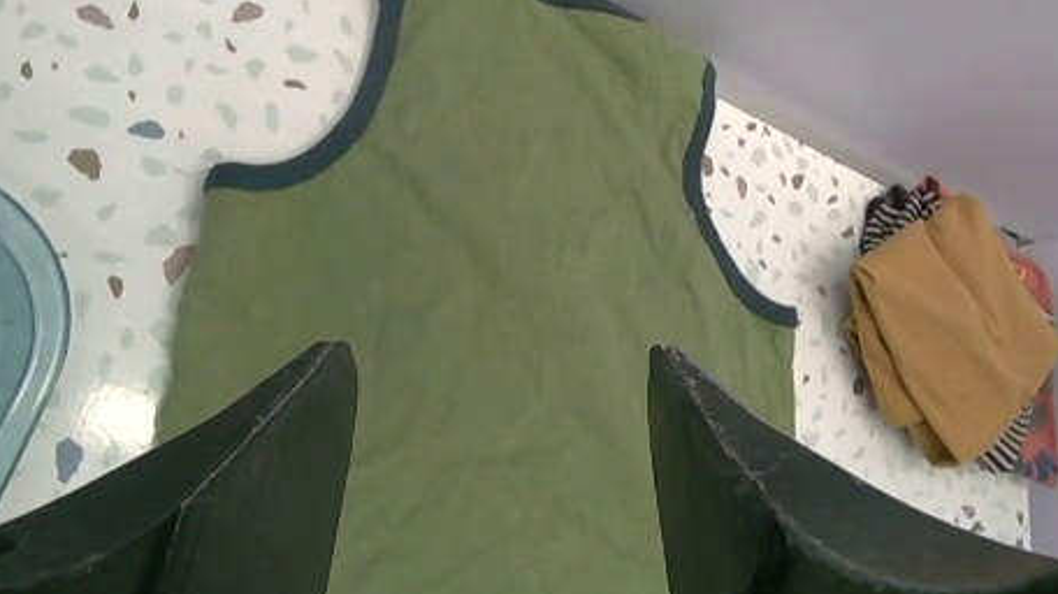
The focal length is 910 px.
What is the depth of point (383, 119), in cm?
60.5
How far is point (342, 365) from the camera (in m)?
0.137
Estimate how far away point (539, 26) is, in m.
0.702
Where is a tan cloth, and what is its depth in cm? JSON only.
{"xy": [959, 346], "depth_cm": 76.9}
